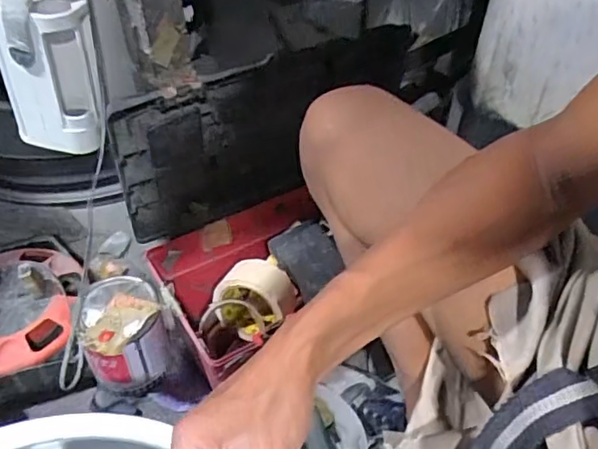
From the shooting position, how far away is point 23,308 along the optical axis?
69.7 centimetres

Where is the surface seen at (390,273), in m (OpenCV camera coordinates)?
(0.062, 0.033, 0.372)

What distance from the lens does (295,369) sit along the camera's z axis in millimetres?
344

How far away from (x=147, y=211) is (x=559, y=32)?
499 mm

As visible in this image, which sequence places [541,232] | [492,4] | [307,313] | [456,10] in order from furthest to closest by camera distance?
1. [456,10]
2. [492,4]
3. [541,232]
4. [307,313]

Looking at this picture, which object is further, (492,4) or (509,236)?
(492,4)

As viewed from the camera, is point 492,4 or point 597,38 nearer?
point 597,38

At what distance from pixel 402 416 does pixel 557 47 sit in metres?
0.43

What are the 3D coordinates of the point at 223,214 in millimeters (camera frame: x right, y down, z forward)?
(-103, -14, 746)

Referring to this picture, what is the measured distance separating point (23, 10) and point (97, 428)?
15.00 inches

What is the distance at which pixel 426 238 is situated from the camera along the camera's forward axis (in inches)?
14.98

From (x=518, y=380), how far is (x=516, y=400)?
0.073ft

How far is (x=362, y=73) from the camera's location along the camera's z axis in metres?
0.74

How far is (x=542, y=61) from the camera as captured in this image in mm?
583

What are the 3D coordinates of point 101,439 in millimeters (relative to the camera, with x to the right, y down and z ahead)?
(-175, 190, 483)

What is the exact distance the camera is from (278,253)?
0.71m

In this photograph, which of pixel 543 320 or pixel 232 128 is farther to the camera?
pixel 232 128

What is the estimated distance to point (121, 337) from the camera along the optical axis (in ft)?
2.05

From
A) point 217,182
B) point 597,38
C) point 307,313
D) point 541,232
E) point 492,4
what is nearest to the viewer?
point 307,313

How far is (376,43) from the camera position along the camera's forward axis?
0.70 meters

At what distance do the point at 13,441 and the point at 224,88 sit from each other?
0.41m

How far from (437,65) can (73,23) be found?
0.71 meters

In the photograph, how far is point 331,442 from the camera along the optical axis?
26.21 inches
